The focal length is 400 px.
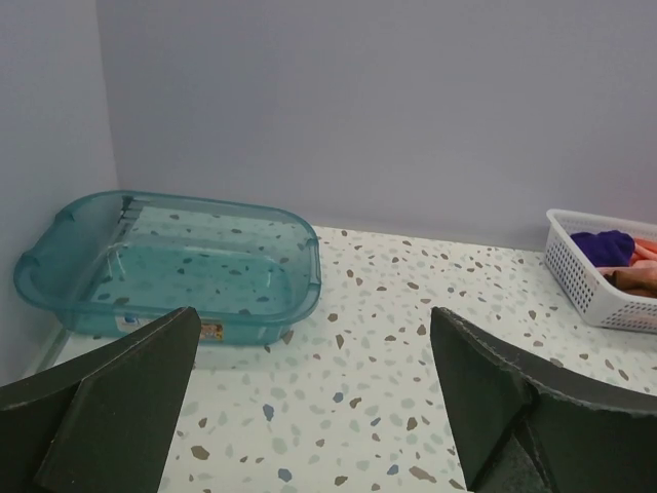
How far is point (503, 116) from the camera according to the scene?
72.6cm

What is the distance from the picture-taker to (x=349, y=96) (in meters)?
0.684

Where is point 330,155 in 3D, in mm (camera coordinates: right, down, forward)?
(-9, -176, 748)

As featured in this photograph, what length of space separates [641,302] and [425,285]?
337 millimetres

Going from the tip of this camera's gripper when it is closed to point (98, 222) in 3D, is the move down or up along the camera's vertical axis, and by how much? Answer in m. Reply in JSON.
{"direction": "up", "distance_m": 0.067}

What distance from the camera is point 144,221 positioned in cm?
69.0

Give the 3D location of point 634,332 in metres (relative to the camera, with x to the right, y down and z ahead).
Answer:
(0.545, 0.150, 0.719)

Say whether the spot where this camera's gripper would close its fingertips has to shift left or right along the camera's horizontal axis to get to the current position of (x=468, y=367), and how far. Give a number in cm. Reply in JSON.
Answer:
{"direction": "right", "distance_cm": 4.5}

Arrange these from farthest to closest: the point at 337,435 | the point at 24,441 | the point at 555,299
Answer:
the point at 555,299
the point at 337,435
the point at 24,441

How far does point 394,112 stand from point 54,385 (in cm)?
70.3

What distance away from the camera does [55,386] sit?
0.254ft

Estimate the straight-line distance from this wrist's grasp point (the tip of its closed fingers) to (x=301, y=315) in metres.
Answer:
0.351

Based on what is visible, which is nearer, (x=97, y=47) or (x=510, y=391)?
(x=510, y=391)

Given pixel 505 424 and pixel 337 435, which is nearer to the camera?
pixel 505 424

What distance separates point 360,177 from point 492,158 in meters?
0.258

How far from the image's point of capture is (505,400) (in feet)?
0.282

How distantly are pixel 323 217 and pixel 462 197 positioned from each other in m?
0.288

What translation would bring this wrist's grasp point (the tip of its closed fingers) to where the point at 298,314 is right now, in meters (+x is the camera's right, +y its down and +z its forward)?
(-0.037, 0.055, 0.343)

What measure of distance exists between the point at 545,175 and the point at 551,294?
0.788 ft

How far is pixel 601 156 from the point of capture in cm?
78.9

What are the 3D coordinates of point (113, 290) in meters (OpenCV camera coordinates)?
(-0.316, 0.057, 0.566)

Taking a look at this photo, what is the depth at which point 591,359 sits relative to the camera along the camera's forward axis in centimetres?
64.2

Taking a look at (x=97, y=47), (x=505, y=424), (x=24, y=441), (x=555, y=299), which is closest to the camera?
(x=24, y=441)

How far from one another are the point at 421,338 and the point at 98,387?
0.565 m

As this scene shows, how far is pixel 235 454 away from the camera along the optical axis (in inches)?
16.67

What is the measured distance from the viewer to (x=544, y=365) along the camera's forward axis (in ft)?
0.298

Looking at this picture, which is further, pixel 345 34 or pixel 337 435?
pixel 345 34
